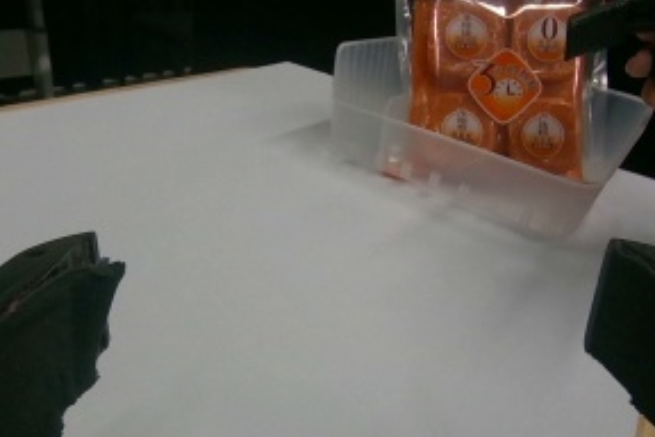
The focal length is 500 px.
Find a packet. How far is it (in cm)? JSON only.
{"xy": [496, 85], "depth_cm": 39.4}
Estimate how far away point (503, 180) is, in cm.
35.7
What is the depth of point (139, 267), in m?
0.278
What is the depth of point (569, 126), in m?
0.380
